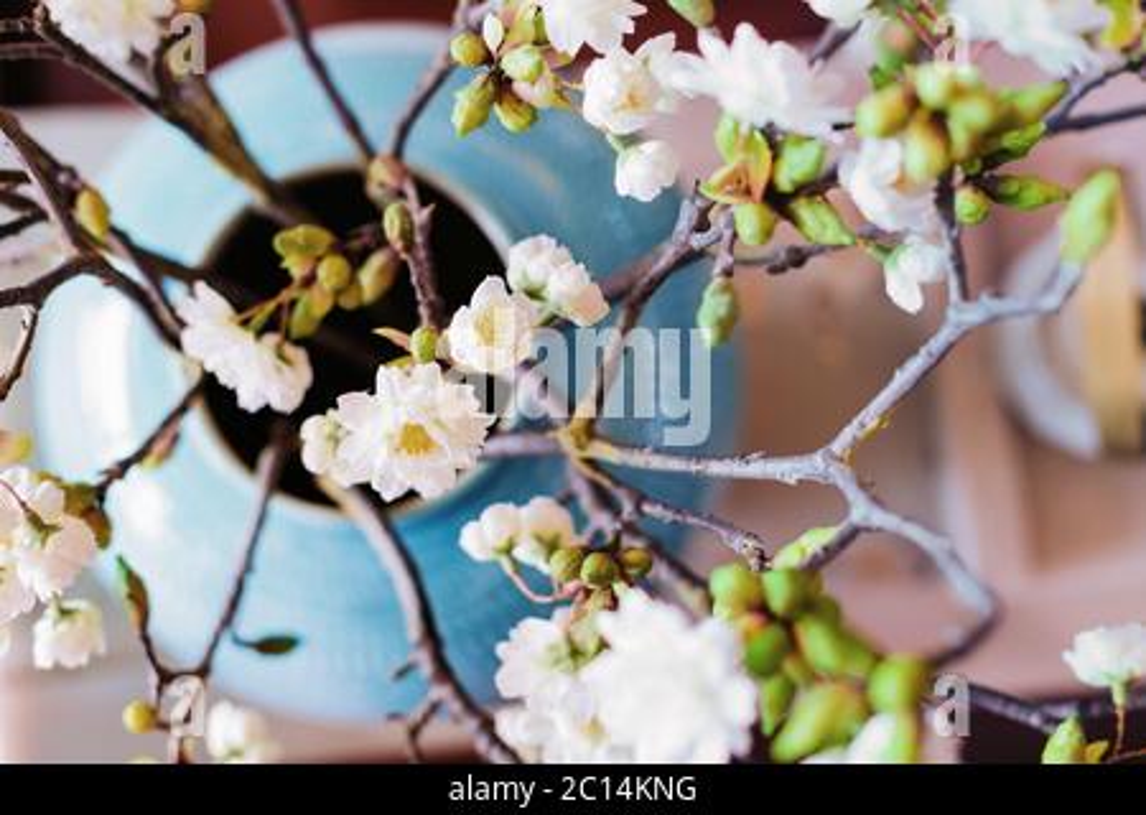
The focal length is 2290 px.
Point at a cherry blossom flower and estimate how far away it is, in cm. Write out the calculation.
Position in the image: (762, 82)
Edge pixels: (681, 57), (846, 115)
Size in pixels = √((846 − 681)² + (115 − 57)²) = 175 px
Actual size ≈ 4.2 cm
Depth = focal length × actual size ÷ size in pixels = 2290 × 4.2 ÷ 175 = 55.0 cm
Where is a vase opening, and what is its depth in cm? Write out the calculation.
Position in the image: (339, 327)
Edge pixels: (225, 441), (436, 184)
Size in pixels = √((436 − 225)² + (441 − 184)²) = 333 px
Actual size ≈ 11.5 cm
Depth = focal length × actual size ÷ size in pixels = 2290 × 11.5 ÷ 333 = 79.1 cm
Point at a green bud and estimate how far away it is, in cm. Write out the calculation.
Position in the image: (1091, 217)
Edge pixels: (1070, 261), (1111, 171)
Size in pixels = √((1111 − 1070)² + (261 − 171)²) = 99 px
Actual size ≈ 2.2 cm
Depth = focal length × actual size ÷ size in pixels = 2290 × 2.2 ÷ 99 = 50.9 cm
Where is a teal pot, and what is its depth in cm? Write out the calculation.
Position in the image: (220, 490)
Edge pixels: (225, 688), (439, 31)
Size in pixels = √((439 − 225)² + (688 − 31)²) = 691 px
Actual size ≈ 24.1 cm
Depth = focal length × actual size ÷ size in pixels = 2290 × 24.1 ÷ 691 = 79.9 cm
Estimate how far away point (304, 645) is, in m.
0.799
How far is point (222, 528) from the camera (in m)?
0.793
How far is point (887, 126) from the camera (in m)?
0.522
